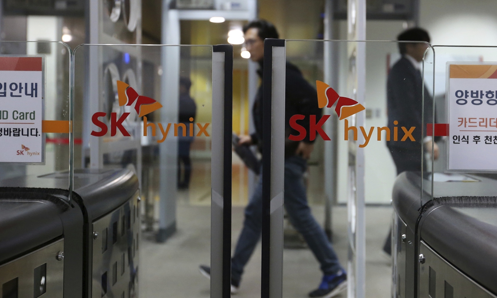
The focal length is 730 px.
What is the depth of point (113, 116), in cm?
463.2
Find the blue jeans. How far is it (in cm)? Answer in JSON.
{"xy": [295, 219], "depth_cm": 505.5}
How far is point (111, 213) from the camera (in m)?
4.68
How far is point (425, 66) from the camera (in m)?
4.51
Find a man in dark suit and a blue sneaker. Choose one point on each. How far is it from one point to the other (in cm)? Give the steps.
Man in dark suit: at (409, 107), depth ~ 456.7 cm
Blue sneaker: at (208, 275), depth ~ 476.3 cm
Gap in the image plane ~ 166.4 cm
Depth gap = 476.3 - 456.7 = 19.6 cm
Distance = sqrt(gap in the image plane**2 + depth gap**2) = sqrt(166.4**2 + 19.6**2) = 167.6 cm
